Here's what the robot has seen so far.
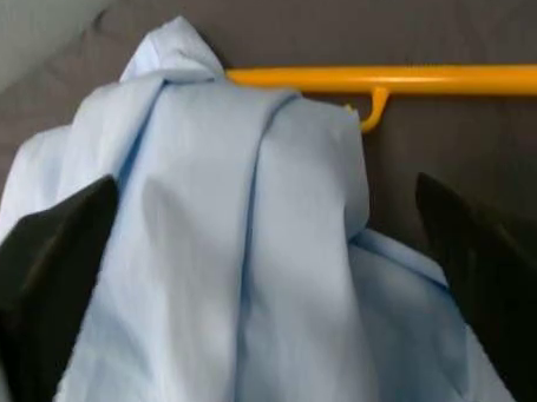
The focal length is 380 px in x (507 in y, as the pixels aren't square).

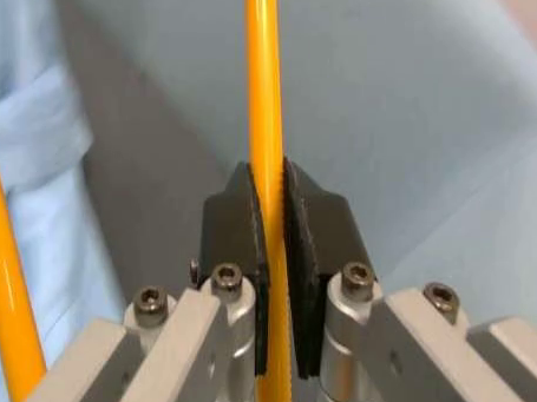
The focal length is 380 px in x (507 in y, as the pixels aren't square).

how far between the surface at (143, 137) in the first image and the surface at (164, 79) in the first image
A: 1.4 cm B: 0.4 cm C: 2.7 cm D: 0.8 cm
C

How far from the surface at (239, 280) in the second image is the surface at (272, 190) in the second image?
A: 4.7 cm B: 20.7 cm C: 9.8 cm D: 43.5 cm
A

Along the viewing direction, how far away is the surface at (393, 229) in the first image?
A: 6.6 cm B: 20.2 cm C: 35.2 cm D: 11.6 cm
B

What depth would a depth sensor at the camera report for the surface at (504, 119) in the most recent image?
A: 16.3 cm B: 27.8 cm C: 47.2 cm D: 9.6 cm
C

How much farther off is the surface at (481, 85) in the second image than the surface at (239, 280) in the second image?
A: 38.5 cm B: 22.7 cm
A

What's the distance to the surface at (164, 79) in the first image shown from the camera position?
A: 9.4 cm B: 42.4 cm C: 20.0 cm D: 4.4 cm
C

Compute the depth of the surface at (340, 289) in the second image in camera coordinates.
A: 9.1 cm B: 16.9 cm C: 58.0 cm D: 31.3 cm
A

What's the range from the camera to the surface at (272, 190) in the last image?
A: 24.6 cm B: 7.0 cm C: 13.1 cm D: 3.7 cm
C

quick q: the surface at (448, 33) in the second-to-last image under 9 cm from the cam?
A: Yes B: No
B

